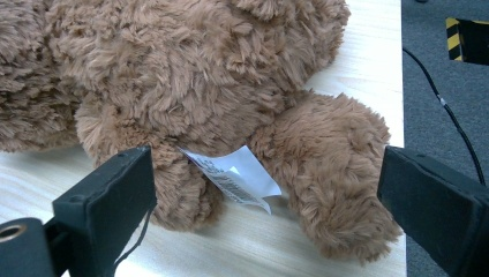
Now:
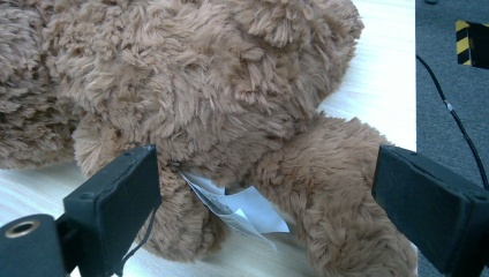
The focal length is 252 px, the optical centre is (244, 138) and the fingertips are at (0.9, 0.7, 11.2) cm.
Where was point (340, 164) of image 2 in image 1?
[328, 132]
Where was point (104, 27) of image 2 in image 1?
[103, 9]
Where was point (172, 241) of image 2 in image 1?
[171, 209]
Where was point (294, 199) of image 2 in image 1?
[286, 169]
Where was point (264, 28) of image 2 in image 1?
[251, 2]
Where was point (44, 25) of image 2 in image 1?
[46, 10]
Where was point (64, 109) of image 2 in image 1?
[66, 90]
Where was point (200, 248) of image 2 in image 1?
[197, 216]
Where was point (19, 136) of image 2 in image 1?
[23, 116]
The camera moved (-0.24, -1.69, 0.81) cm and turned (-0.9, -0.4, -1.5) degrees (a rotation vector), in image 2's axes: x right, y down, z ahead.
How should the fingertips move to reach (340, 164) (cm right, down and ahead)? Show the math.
Match in image 1: (328, 132)
Lens distortion: small
With the camera's turn undone = (328, 132) rotated by (0.9, 0.4, 1.5) degrees = (330, 130)
Disparity in y = 130 - 164 = -34 px
Pixels from centre = 130 - 138 = -8 px
Depth = (focal length × move down - pixels from centre × move ahead) / disparity = (252 × (-1.69) - (-8) × 0.81) / (-34) = (-425.88 - (-6.48)) / (-34) = -419.4 / (-34) = 12.3 cm
Right of the camera = (x - centre x) × depth / focal length = (340 - 244) × 12.3 / 252 = 4.7 cm
Down from the camera = (y - centre y) × depth / focal length = (164 - 138) × 12.3 / 252 = 1.3 cm
Offset = (right, down, depth) - fingertips = (4.7, 1.3, 12.3) - (0.9, 0.7, 11.2) = (3.8, 0.6, 1.1) cm
Is that point where the fingertips would close? maybe
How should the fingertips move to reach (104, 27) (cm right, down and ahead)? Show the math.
Match in image 1: (103, 9)
Lens distortion: small
With the camera's turn undone = (103, 9) rotated by (0.9, 0.4, 1.5) degrees = (108, 1)
Disparity in y = 1 - 27 = -26 px
Pixels from centre = 1 - 138 = -137 px
Depth = (focal length × move down - pixels from centre × move ahead) / disparity = (252 × (-1.69) - (-137) × 0.81) / (-26) = (-425.88 - (-110.97)) / (-26) = -314.91 / (-26) = 12.1 cm
Right of the camera = (x - centre x) × depth / focal length = (104 - 244) × 12.1 / 252 = -6.7 cm
Down from the camera = (y - centre y) × depth / focal length = (27 - 138) × 12.1 / 252 = -5.3 cm
Offset = (right, down, depth) - fingertips = (-6.7, -5.3, 12.1) - (0.9, 0.7, 11.2) = (-7.6, -6.0, 0.9) cm
Is that point where the fingertips would close? no
